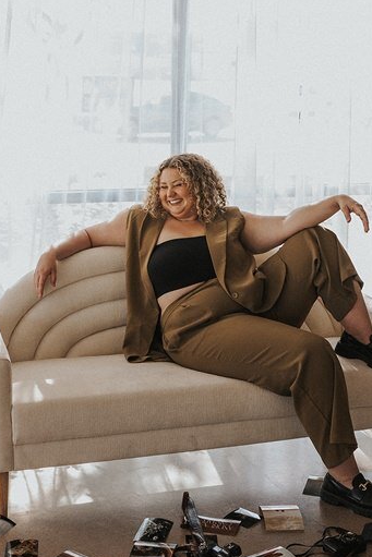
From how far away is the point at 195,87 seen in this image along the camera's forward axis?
4.40m

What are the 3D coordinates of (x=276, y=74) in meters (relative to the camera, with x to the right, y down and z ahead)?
(0.46, -1.05, 4.49)

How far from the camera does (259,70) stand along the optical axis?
4463 mm

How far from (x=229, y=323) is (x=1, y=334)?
2.98 feet

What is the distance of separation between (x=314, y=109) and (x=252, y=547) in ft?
8.02

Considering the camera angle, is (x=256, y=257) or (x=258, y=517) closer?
(x=258, y=517)

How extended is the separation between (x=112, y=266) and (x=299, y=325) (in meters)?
0.83

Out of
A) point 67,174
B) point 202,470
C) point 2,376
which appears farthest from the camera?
point 67,174

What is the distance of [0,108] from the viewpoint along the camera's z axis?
4.09 m

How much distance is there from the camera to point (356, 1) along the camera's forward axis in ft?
15.0

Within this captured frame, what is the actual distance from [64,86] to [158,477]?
6.19ft

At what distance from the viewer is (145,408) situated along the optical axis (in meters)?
3.15

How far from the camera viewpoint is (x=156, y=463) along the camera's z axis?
3665 millimetres

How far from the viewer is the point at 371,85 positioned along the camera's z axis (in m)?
4.70

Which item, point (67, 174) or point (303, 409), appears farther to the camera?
point (67, 174)

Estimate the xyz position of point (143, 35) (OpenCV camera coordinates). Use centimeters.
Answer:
(-21, -118, 424)

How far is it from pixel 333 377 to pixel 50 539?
1.15 m

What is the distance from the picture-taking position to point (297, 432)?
10.9ft

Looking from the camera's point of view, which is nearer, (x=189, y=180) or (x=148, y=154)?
(x=189, y=180)

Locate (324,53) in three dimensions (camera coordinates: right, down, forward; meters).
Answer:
(0.72, -1.17, 4.57)

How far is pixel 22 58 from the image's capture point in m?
4.11

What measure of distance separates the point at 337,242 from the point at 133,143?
127cm

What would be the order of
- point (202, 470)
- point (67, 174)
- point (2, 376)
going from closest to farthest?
point (2, 376) < point (202, 470) < point (67, 174)
